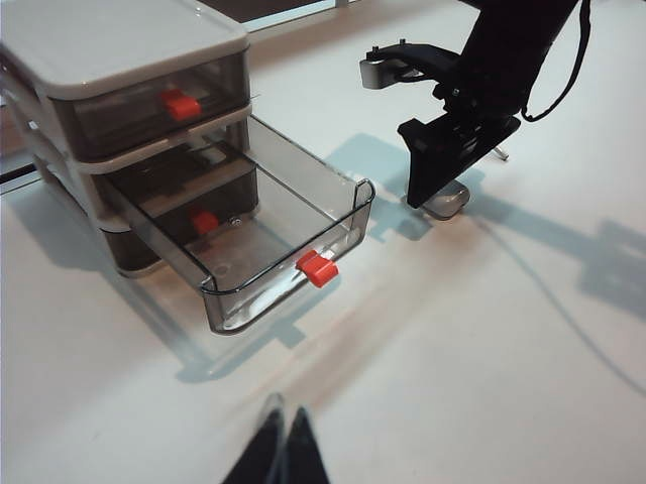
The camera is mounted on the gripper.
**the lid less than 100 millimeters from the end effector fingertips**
No.

